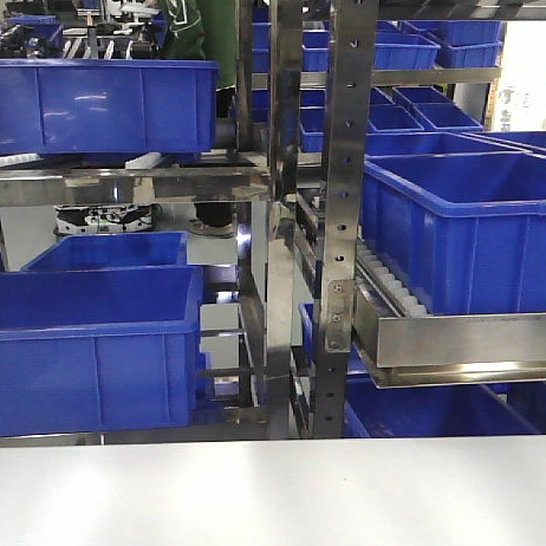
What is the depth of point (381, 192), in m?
1.017
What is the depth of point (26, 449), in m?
0.781
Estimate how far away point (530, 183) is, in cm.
112.7
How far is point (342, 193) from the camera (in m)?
0.804
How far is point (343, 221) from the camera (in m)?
0.822
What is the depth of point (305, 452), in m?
0.783
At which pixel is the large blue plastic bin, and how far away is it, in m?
(53, 350), 0.850 m
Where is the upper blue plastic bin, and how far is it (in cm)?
(19, 105), 111.3 cm
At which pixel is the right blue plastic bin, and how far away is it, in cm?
(488, 232), 74.4 cm
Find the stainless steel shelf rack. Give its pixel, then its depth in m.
(400, 346), 0.760 m
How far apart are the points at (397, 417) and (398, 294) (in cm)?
58.2
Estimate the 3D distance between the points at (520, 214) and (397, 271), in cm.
26.9
